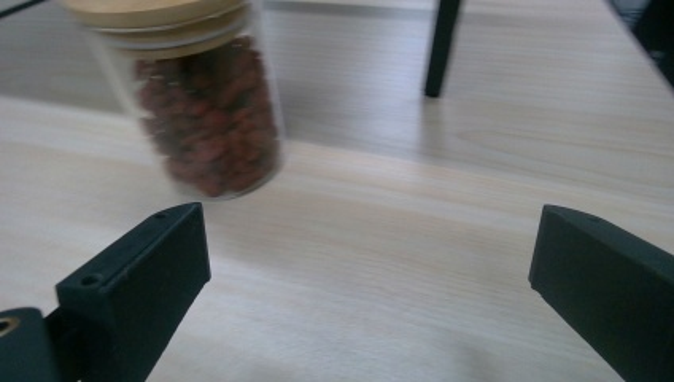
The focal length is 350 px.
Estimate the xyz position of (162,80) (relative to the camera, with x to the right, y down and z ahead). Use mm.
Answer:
(-81, -52, 161)

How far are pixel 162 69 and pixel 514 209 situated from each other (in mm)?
198

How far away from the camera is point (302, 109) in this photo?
280 millimetres

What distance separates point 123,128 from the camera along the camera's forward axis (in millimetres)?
266

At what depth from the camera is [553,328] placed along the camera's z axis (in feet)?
0.497

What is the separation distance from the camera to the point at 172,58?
155mm

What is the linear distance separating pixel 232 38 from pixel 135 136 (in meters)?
0.144

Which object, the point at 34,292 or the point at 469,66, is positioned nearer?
the point at 34,292

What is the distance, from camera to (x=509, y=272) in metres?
0.170

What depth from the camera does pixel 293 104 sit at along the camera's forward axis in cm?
28.6

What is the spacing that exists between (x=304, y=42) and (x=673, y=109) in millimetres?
327

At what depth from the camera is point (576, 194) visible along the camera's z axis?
20.3cm

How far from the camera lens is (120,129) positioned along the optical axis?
0.870 ft

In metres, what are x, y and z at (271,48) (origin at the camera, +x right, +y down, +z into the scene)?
(-0.069, -0.153, 0.367)

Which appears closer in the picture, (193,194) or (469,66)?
(193,194)

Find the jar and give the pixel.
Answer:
(197, 96)

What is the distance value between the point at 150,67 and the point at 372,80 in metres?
0.198
